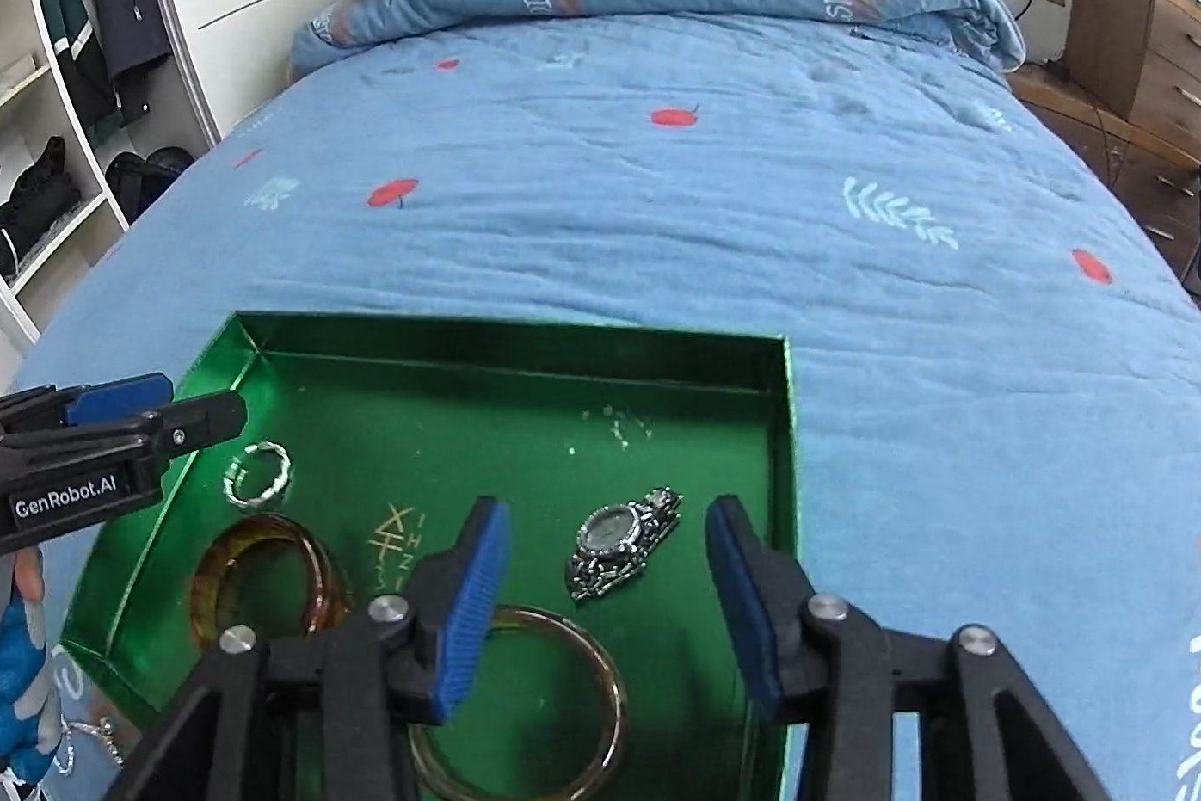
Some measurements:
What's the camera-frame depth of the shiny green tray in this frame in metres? 0.231
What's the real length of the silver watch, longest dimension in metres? 0.050
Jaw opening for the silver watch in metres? 0.026
